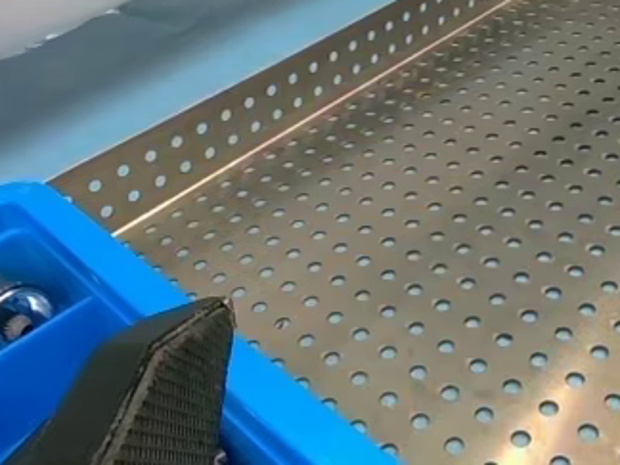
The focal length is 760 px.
Let me know whether the point at 362,66 is farther from the camera than 1 m.
No.
For the point at 245,435 and the point at 339,186, which is farther from the camera?
The point at 339,186.
Determine whether the point at 599,31 is located at a distance greater than 0.93 m from the camera.
No.
Tell me how far into the scene the point at 314,219 sits, measured from the camera.
0.365 m.
Give me the range from the camera to the point at 339,335.
0.301 m.
Compute the depth of the point at 475,224 in camera coordinates.
0.336 m.
